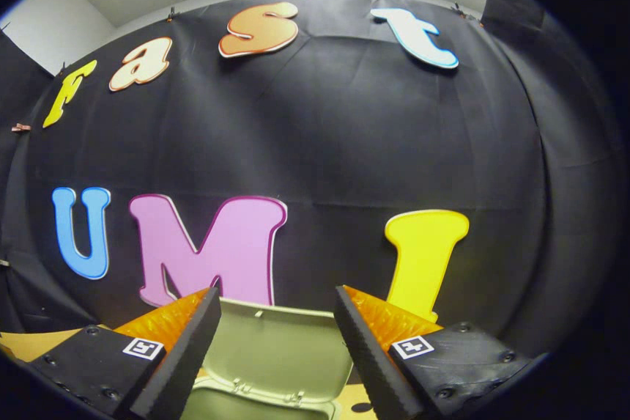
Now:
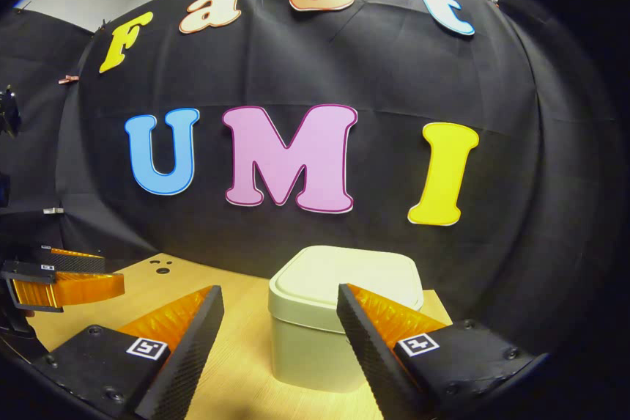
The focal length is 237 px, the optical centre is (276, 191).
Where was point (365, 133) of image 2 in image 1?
[300, 237]
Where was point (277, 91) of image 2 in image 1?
[186, 176]
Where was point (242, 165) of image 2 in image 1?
[150, 265]
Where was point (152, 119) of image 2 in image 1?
[71, 194]
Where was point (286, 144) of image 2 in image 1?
[196, 248]
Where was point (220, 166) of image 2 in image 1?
[133, 259]
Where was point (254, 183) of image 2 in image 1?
[165, 287]
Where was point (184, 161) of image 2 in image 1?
[99, 248]
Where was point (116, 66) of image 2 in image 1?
[54, 122]
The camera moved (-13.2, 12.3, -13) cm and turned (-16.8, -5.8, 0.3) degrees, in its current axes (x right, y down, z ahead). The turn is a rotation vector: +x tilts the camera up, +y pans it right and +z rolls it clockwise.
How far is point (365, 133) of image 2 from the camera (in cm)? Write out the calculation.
In image 1: (300, 237)
Lens distortion: too large to triangulate
Estimated depth ~ 50.4 cm
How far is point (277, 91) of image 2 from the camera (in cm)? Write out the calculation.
In image 1: (186, 176)
Lens distortion: too large to triangulate
Estimated depth ~ 54.5 cm
